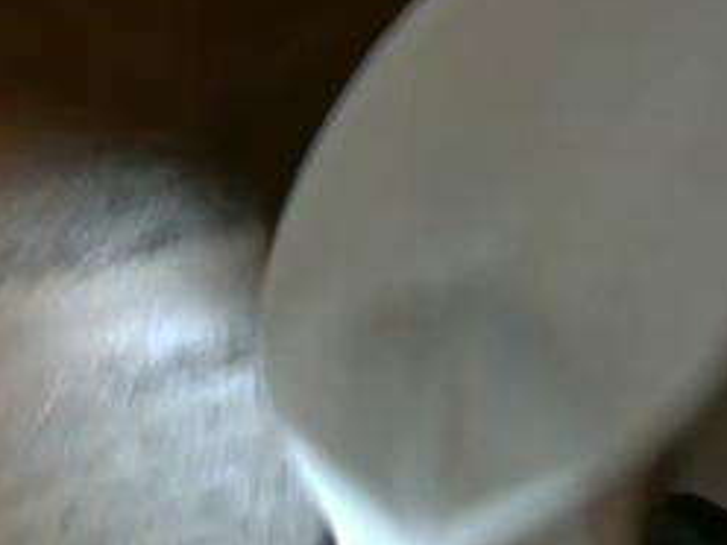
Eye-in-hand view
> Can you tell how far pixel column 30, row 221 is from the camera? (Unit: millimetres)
About 82 millimetres.
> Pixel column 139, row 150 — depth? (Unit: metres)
The camera is 0.08 metres from pixel column 139, row 150.
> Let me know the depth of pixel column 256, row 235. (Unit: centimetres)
Depth: 9 centimetres.
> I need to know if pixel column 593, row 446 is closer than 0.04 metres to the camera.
No
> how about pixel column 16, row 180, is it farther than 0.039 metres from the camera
Yes
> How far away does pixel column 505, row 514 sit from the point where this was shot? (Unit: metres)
0.10 metres or so.
